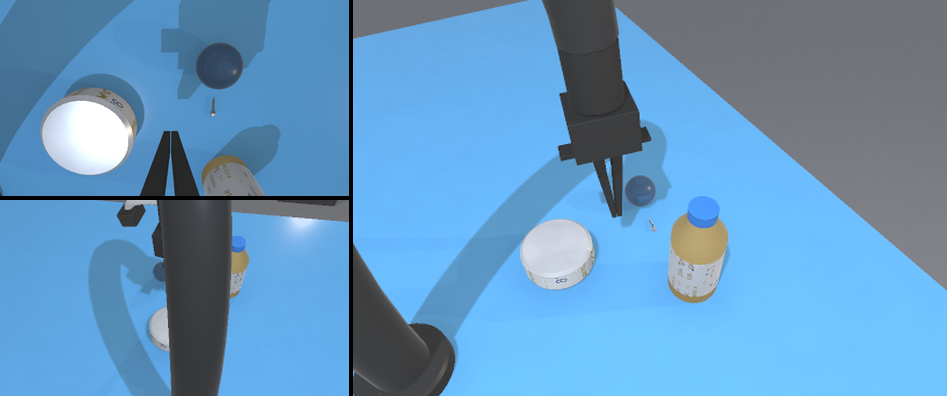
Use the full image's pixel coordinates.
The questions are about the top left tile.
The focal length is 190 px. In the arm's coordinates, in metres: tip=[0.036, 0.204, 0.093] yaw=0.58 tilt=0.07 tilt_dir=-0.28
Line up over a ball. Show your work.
Ball: at (219, 66)
Spot straight below the gripper: (168, 113)
Gap right in the picture ≈ 0.039 m
Gap up in the picture ≈ 0.058 m
Picture right, in the arm's axes = (cos(yaw), sin(yaw)) = (cos(0.58), sin(0.58)) = (0.836, 0.548)
Picture up, in the arm's axes = (-sin(yaw), cos(yaw)) = (-0.548, 0.836)
Move = gap right × picture right + gap up × picture up = 0.039 × (0.836, 0.548) + 0.058 × (-0.548, 0.836) = (0.001, 0.070) m
Goal = tip + move = (0.036, 0.204) + (0.001, 0.070) = (0.037, 0.274) m
Length of the move = √(0.001² + 0.070²) = 0.070 m
Lined up already (within 0.02 m)? 0.070 ≥ 0.02, so no
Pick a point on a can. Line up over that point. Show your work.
Can: at (89, 131)
Spot straight below the gripper: (168, 113)
Gap right in the picture ≈ -0.074 m
Gap up in the picture ≈ -0.003 m
Picture right, in the arm's axes = (cos(yaw), sin(yaw)) = (cos(0.58), sin(0.58)) = (0.836, 0.548)
Picture up, in the arm's axes = (-sin(yaw), cos(yaw)) = (-0.548, 0.836)
Move = gap right × picture right + gap up × picture up = -0.074 × (0.836, 0.548) + (-0.003) × (-0.548, 0.836) = (-0.060, -0.043) m
Goal = tip + move = (0.036, 0.204) + (-0.060, -0.043) = (-0.024, 0.161) m
Length of the move = √((-0.060)² + (-0.043)²) = 0.074 m
Lined up already (within 0.02 m)? 0.074 ≥ 0.02, so no
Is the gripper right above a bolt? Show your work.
Bolt: at (212, 108)
Spot straight below the gripper: (168, 113)
Gap right in the picture ≈ 0.048 m
Gap up in the picture ≈ 0.007 m
Picture right, in the arm's axes = (cos(yaw), sin(yaw)) = (cos(0.58), sin(0.58)) = (0.836, 0.548)
Picture up, in the arm's axes = (-sin(yaw), cos(yaw)) = (-0.548, 0.836)
Move = gap right × picture right + gap up × picture up = 0.048 × (0.836, 0.548) + 0.007 × (-0.548, 0.836) = (0.036, 0.032) m
Goal = tip + move = (0.036, 0.204) + (0.036, 0.032) = (0.072, 0.236) m
Length of the move = √(0.036² + 0.032²) = 0.048 m
Lined up (within 0.02 m)? 0.048 ≥ 0.02, so no
